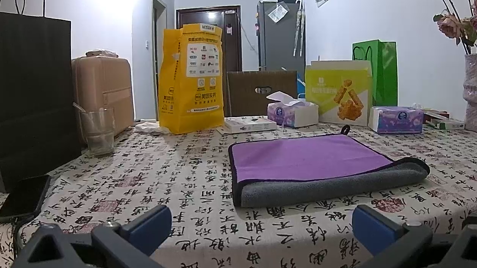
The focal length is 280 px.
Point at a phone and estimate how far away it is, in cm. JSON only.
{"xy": [24, 198], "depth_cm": 30.7}
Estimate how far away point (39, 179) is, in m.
0.38
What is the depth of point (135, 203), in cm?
34.6
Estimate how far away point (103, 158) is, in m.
0.55
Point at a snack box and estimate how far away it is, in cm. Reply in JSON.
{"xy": [340, 97], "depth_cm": 82.6}
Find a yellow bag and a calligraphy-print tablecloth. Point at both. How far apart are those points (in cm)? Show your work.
Yellow bag: at (191, 77), depth ≈ 73.7 cm
Calligraphy-print tablecloth: at (195, 187), depth ≈ 40.0 cm
Offset in the image plane ≈ 25.3 cm
Depth offset = 73.7 - 40.0 = 33.7 cm
Total distance = √(offset in the image plane² + depth offset²) = √(25.3² + 33.7²) = 42.1 cm
